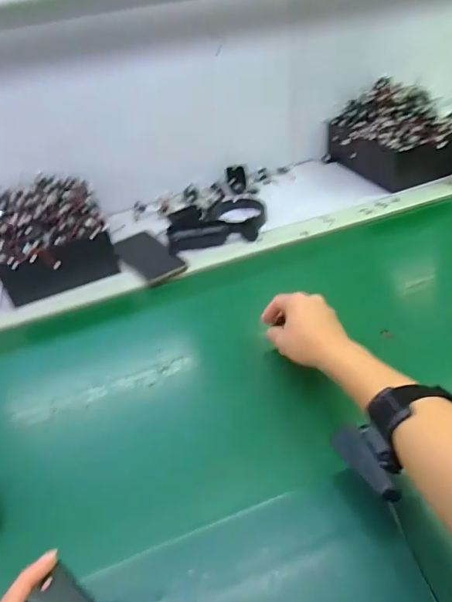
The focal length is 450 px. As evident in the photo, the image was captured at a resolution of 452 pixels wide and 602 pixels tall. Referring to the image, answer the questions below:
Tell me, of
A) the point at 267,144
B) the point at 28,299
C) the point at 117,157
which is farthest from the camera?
the point at 117,157

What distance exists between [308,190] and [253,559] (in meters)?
0.705

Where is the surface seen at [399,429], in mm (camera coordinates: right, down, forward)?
(141, 104, 365)

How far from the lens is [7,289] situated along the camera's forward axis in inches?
26.38

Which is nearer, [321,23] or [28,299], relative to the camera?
[28,299]

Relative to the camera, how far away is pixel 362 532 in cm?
39.8

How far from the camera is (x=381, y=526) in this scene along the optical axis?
0.395 m

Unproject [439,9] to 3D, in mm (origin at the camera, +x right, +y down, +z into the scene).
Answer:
(379, -518, 803)

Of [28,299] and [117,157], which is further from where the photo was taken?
[117,157]

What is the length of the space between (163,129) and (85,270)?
542mm

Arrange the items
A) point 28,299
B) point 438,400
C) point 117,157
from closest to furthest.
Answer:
point 438,400 < point 28,299 < point 117,157

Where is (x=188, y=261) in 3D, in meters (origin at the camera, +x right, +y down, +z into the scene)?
(-0.063, -0.066, 0.749)

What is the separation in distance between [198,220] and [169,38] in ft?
1.445

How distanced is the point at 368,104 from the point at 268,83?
0.712ft

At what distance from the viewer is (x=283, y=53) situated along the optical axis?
3.042 ft

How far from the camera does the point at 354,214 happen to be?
82.3 cm

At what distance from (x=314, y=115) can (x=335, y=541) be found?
0.854m

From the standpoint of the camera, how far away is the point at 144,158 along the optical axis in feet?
3.813

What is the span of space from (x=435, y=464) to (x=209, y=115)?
93.7 cm

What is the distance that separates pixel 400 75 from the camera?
0.898 m

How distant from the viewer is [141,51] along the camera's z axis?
992mm

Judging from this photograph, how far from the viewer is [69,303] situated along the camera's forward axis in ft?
2.405
